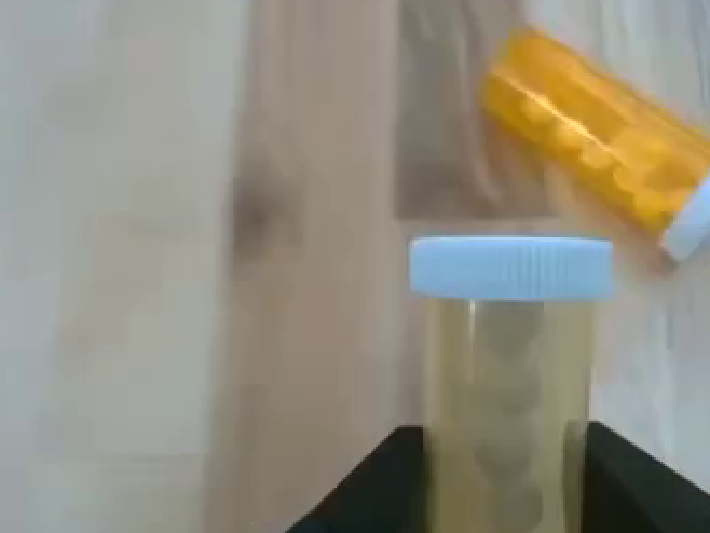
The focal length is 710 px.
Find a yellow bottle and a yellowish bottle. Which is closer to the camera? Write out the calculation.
Yellow bottle: at (661, 171), depth ≈ 16.0 cm
Yellowish bottle: at (508, 288), depth ≈ 8.8 cm
Comparison: 8.8 < 16.0
Closer: yellowish bottle
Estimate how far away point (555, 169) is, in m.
0.180
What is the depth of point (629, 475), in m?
0.083
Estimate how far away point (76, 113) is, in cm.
20.2
